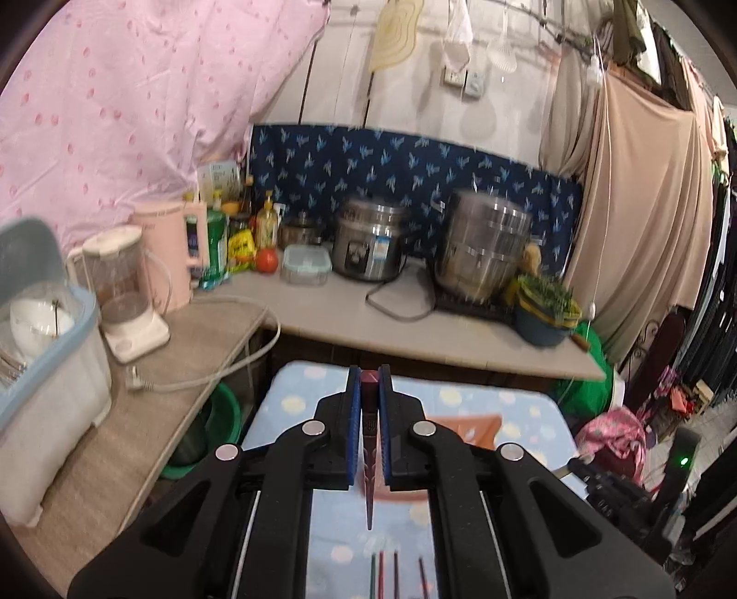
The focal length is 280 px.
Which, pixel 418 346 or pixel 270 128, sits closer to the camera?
pixel 418 346

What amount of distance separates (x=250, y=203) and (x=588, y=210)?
4.479 feet

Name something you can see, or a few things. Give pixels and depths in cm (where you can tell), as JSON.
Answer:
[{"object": "blender", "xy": [122, 295]}, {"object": "basket", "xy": [479, 426], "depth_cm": 36.6}, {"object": "dark red chopstick", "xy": [370, 466]}]

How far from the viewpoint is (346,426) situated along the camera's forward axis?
0.079 metres

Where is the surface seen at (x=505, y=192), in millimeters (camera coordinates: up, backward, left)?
(437, -1013, -559)

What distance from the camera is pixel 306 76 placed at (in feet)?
3.107

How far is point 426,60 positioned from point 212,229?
1.094 meters

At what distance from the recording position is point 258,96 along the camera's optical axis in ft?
2.758

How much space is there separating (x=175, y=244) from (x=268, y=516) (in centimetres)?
65.8

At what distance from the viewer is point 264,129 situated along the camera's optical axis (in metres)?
0.981

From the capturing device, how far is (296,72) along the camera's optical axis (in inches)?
36.84

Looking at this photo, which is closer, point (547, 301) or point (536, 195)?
point (547, 301)

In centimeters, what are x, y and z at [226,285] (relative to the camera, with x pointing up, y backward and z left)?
(3.8, -77.2, 42.7)

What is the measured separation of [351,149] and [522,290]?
809 mm

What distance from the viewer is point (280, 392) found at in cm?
52.8

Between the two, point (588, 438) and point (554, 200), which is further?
point (554, 200)

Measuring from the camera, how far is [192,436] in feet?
1.726

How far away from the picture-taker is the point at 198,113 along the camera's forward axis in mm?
649
